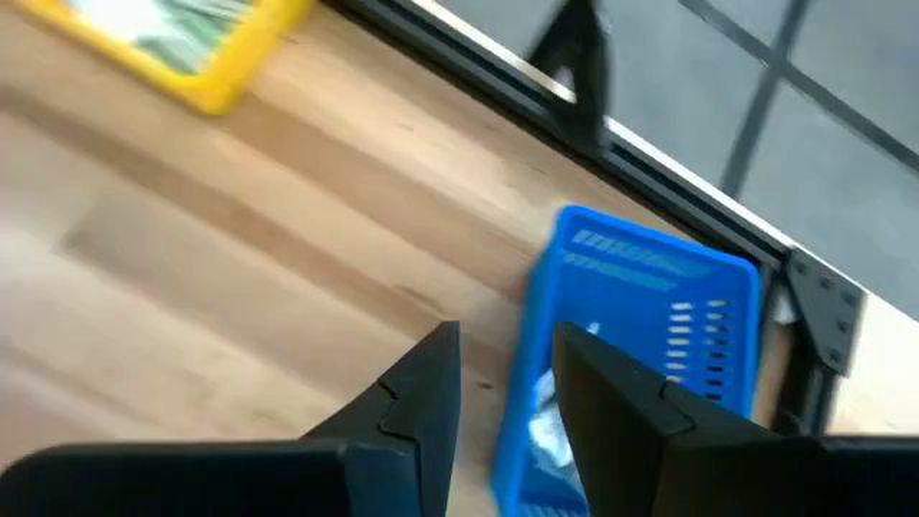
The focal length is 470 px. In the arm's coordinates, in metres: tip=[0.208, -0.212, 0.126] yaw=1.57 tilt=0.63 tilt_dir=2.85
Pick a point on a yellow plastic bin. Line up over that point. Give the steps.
Yellow plastic bin: at (208, 88)
Where the gripper would land: (433, 355)
Offset right in the image ≈ -0.110 m
Offset up in the image ≈ 0.115 m
Image right, in the arm's axes = (cos(yaw), sin(yaw)) = (cos(1.57), sin(1.57)) = (0.001, 1.000)
Image up, in the arm's axes = (-sin(yaw), cos(yaw)) = (-1.000, 0.001)
Move = offset right × image right + offset up × image up = -0.110 × (0.001, 1.000) + 0.115 × (-1.000, 0.001) = (-0.115, -0.110) m
Target = tip + move = (0.208, -0.212) + (-0.115, -0.110) = (0.093, -0.322) m
Length of the move = √((-0.115)² + (-0.110)²) = 0.159 m
Lined up before the move (within 0.02 m)? 0.159 ≥ 0.02, so no
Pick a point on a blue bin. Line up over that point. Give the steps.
Blue bin: at (655, 292)
Where the gripper would land: (433, 355)
Offset right in the image ≈ 0.130 m
Offset up in the image ≈ 0.038 m
Image right, in the arm's axes = (cos(yaw), sin(yaw)) = (cos(1.57), sin(1.57)) = (0.001, 1.000)
Image up, in the arm's axes = (-sin(yaw), cos(yaw)) = (-1.000, 0.001)
Move = offset right × image right + offset up × image up = 0.130 × (0.001, 1.000) + 0.038 × (-1.000, 0.001) = (-0.038, 0.130) m
Target = tip + move = (0.208, -0.212) + (-0.038, 0.130) = (0.170, -0.082) m
Length of the move = √((-0.038)² + 0.130²) = 0.135 m
Lined up before the move (within 0.02 m)? 0.135 ≥ 0.02, so no
